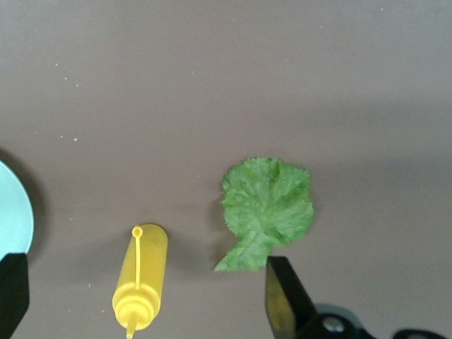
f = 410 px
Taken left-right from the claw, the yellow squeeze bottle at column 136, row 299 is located 1.0 in to the left.
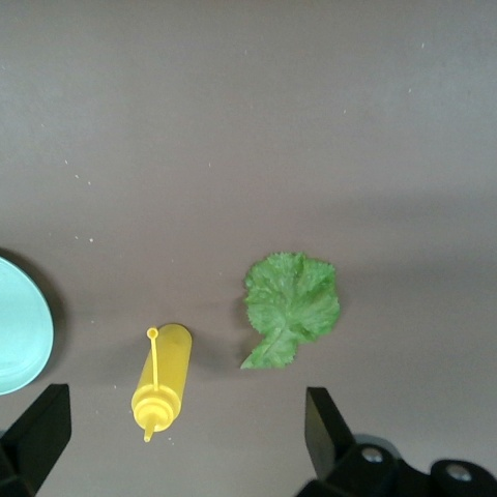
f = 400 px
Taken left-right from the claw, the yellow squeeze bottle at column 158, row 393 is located 1.7 in to the left.
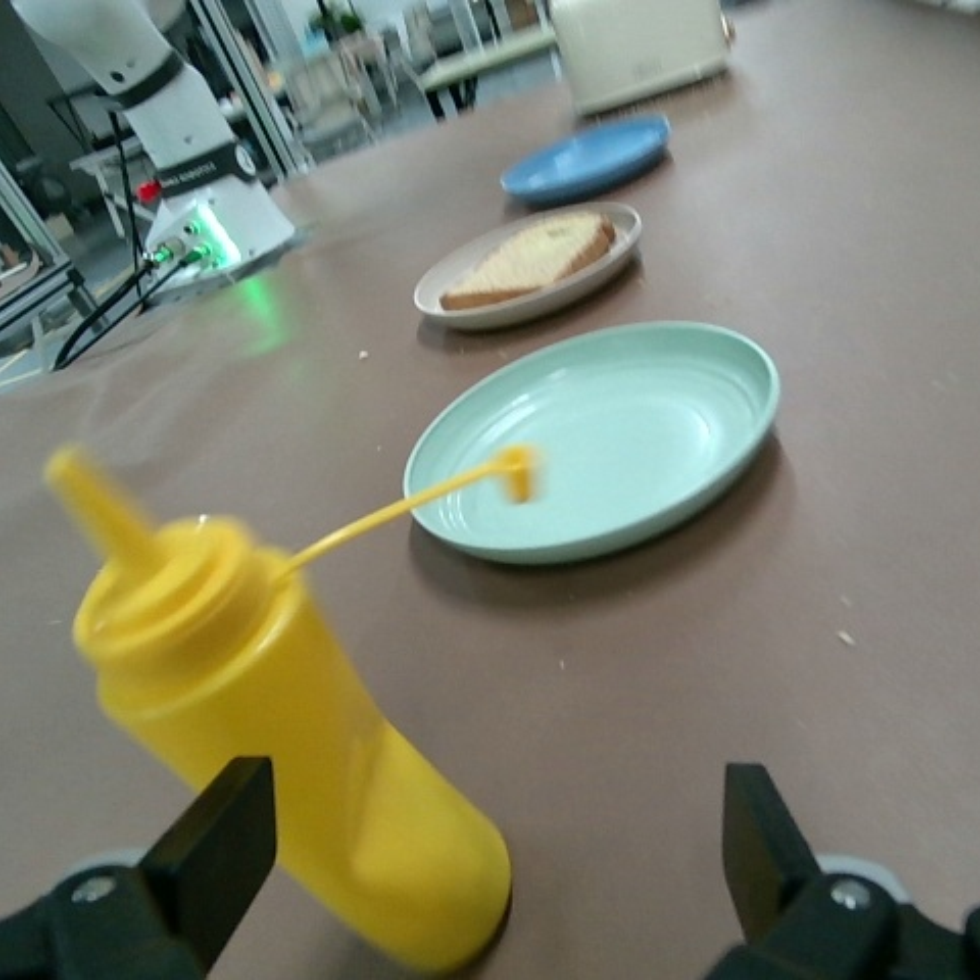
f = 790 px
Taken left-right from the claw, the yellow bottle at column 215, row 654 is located 2.1 in to the left.
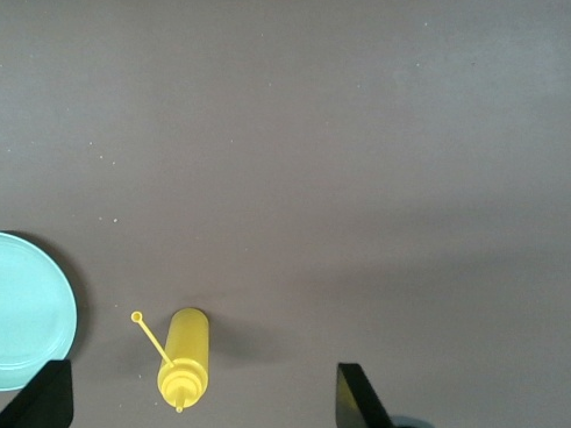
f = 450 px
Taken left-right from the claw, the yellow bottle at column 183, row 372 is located 1.5 in to the left.
